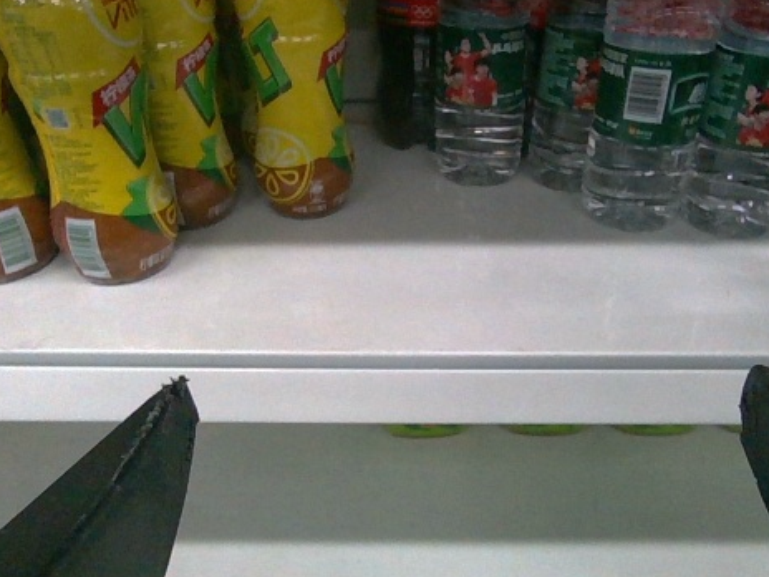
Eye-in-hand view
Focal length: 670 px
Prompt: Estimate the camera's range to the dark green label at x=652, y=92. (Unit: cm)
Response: The photo places the dark green label at x=652, y=92 at a depth of 38.5 centimetres.

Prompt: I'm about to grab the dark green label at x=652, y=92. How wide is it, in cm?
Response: In reality, the dark green label at x=652, y=92 is 6.0 centimetres wide.

